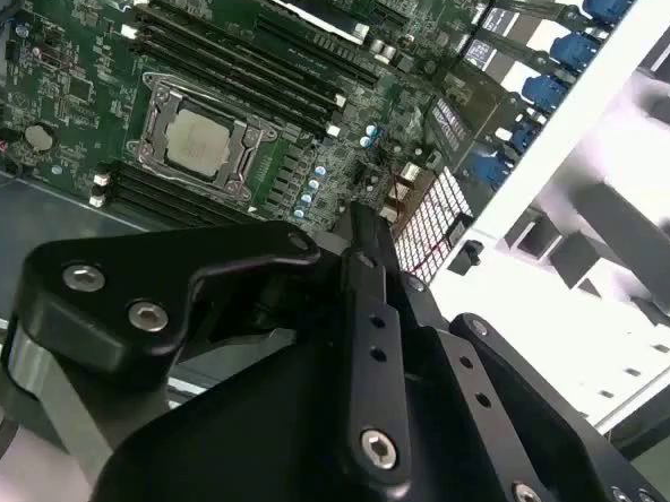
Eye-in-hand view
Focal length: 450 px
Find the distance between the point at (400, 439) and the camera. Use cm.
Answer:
about 6.7 cm
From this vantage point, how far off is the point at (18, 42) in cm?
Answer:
about 30.7 cm
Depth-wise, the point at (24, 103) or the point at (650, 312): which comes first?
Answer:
the point at (24, 103)
